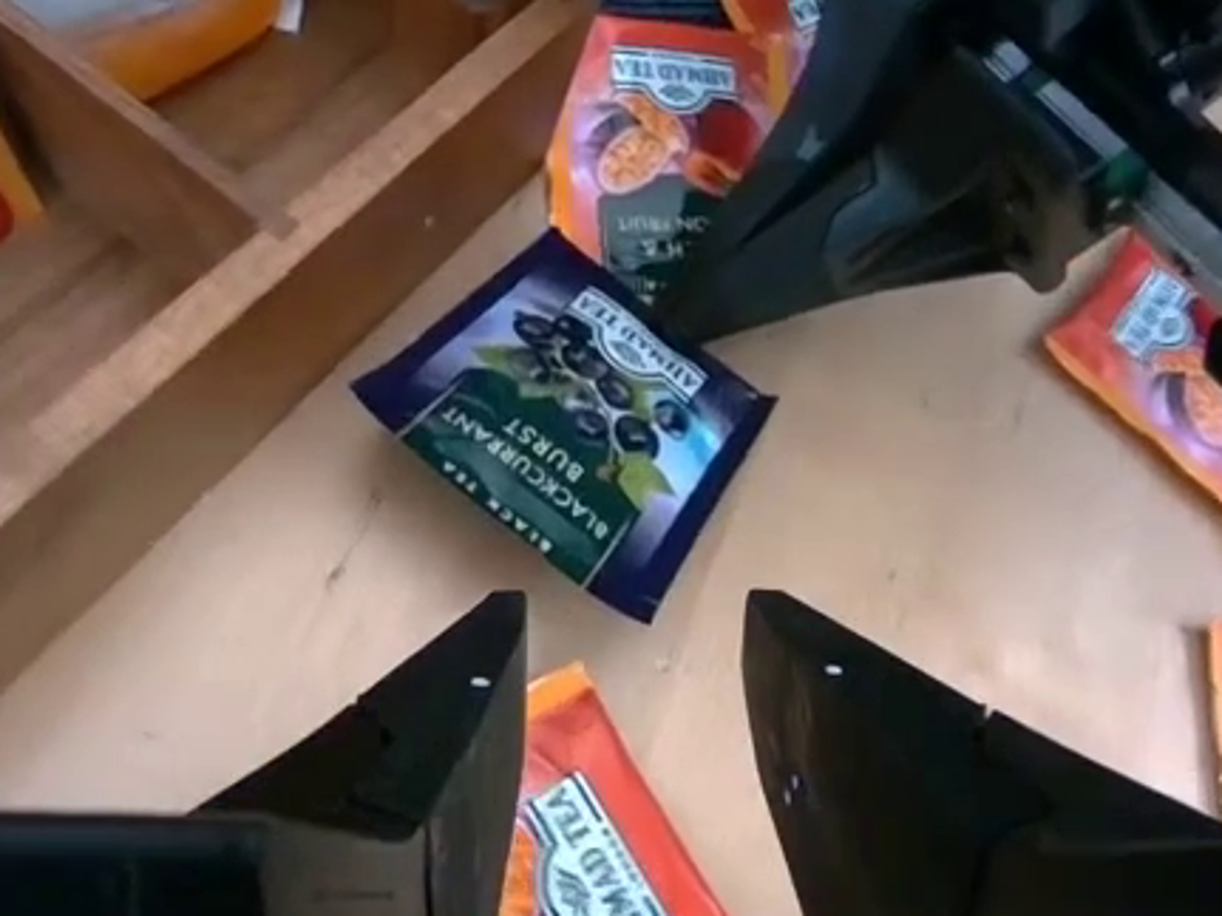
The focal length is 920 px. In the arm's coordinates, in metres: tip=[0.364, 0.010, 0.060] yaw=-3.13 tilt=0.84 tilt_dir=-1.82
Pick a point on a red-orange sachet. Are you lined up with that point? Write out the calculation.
Red-orange sachet: at (559, 863)
Where the gripper would land if lowered straight down: (492, 724)
Error right in the picture ~ 0.012 m
Error up in the picture ~ -0.022 m
Picture right, in the arm's axes = (cos(yaw), sin(yaw)) = (cos(-3.13), sin(-3.13)) = (-1.000, -0.012)
Picture up, in the arm's axes = (-sin(yaw), cos(yaw)) = (0.012, -1.000)
Move = error right * picture right + error up * picture up = 0.012 * (-1.000, -0.012) + (-0.022) * (0.012, -1.000) = (-0.012, 0.022) m
Goal = tip + move = (0.364, 0.010) + (-0.012, 0.022) = (0.352, 0.032) m
Distance to move = sqrt((-0.012)**2 + 0.022**2) = 0.025 m
Lined up (within 0.02 m)? 0.025 >= 0.02, so no
